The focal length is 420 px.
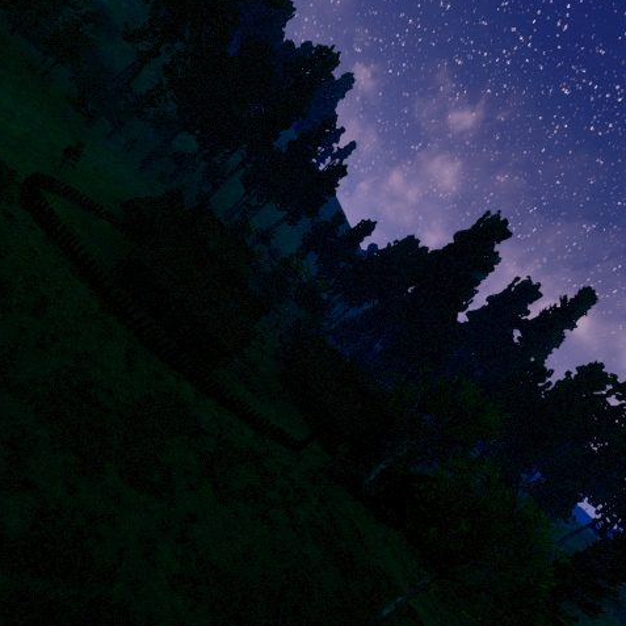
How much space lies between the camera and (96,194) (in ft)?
149

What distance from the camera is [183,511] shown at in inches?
734

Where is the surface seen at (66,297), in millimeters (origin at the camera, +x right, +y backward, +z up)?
(-13032, -21063, 829)

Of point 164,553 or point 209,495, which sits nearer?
point 164,553

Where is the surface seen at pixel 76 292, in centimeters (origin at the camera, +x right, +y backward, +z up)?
(-1306, -2208, 116)

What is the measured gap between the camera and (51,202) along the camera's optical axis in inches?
1348

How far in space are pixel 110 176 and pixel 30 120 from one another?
11822mm

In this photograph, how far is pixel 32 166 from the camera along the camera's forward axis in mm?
35185

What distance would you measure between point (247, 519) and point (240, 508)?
634mm

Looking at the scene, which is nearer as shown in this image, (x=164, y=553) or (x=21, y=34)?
(x=164, y=553)

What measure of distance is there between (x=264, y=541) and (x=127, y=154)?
238 feet

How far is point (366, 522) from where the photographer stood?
39.8 m

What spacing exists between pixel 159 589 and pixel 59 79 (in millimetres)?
73376

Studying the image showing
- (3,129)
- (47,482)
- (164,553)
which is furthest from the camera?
(3,129)

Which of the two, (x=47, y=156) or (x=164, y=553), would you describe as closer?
(x=164, y=553)

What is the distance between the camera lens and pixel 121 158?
67497mm

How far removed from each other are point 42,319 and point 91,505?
895 centimetres

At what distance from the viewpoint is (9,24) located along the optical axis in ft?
195

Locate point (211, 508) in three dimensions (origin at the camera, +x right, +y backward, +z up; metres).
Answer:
(-5.06, -20.41, -9.61)

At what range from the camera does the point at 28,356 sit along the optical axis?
16769 millimetres

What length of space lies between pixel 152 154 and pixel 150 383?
61.5 metres

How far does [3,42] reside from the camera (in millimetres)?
49678

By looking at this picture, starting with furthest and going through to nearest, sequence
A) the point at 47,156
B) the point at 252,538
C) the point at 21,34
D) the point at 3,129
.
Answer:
the point at 21,34, the point at 47,156, the point at 3,129, the point at 252,538
